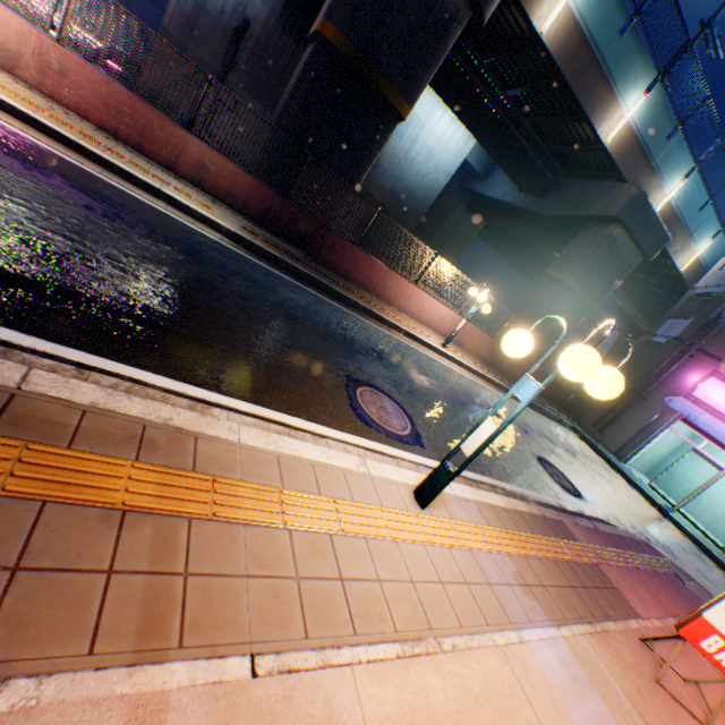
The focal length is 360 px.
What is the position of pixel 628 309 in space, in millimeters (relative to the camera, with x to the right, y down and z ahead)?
(20221, -4010, 27594)

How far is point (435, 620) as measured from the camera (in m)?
2.64

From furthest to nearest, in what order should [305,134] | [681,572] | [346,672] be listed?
[305,134]
[681,572]
[346,672]

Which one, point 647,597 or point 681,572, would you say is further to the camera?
point 681,572

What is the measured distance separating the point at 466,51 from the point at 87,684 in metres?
19.1

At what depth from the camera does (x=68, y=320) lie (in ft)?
10.2

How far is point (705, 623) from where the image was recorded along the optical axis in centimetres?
372

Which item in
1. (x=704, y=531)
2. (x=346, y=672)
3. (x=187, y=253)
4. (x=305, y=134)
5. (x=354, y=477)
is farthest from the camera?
(x=704, y=531)

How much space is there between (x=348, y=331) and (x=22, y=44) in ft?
26.9

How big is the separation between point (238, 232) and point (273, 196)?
7.08 feet

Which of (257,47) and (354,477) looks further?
(257,47)

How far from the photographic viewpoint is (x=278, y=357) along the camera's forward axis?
16.1 ft

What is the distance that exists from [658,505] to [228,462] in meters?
17.0

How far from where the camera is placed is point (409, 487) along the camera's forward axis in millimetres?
3871

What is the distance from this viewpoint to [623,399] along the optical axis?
669 inches

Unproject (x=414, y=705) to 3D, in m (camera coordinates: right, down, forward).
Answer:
(0.29, 1.94, 2.05)

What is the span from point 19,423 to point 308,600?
1.91m

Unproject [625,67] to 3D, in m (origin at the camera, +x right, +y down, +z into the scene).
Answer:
(9.29, -10.41, 12.79)

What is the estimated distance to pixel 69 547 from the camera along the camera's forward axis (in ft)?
5.49

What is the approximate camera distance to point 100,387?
2486 millimetres

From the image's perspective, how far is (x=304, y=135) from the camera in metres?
10.4

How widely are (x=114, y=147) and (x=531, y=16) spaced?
41.2 ft

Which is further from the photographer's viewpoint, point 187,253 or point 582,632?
point 187,253
